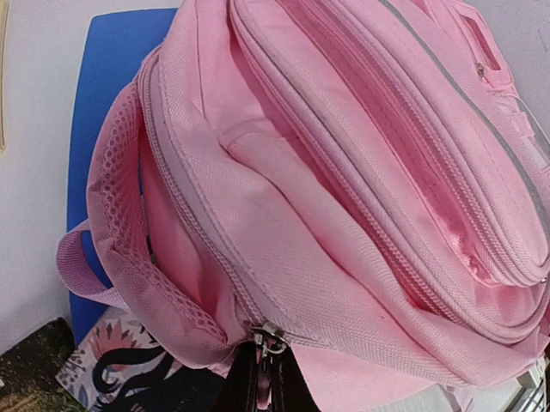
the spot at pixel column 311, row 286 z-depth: 98 millimetres
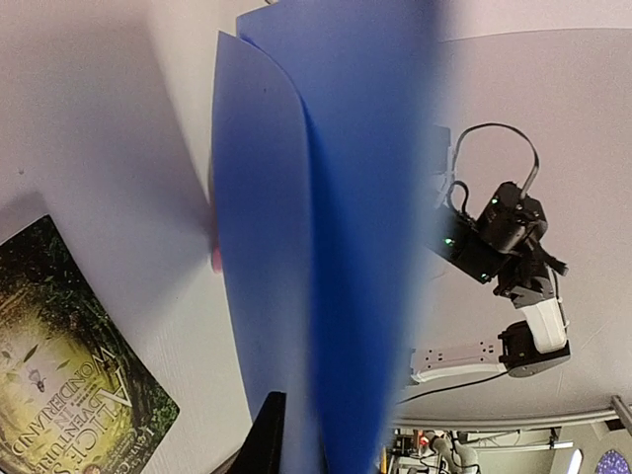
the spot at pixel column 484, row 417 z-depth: 748 millimetres
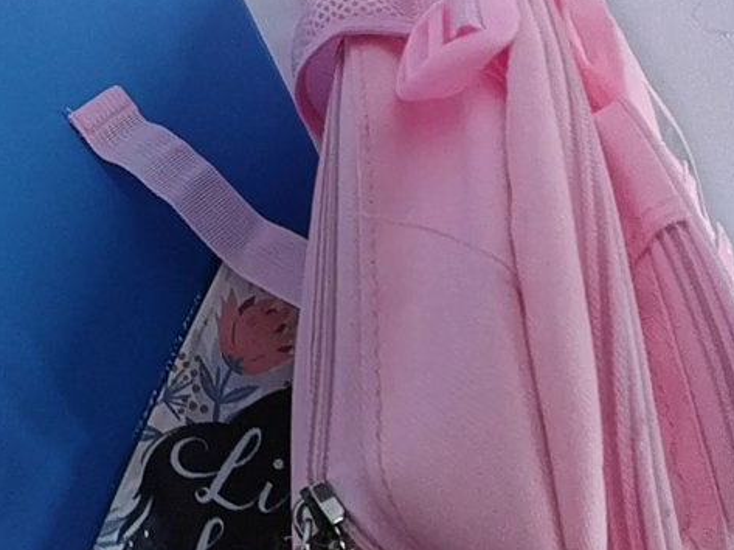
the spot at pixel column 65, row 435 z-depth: 155 millimetres
